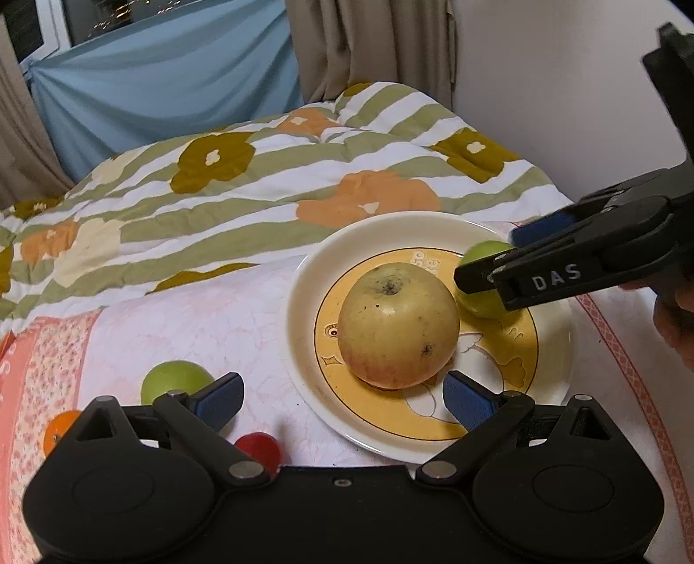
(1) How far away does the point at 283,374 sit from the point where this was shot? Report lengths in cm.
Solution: 21.5
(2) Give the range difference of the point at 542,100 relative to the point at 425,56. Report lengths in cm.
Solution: -32.5
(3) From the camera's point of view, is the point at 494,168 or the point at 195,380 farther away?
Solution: point at 494,168
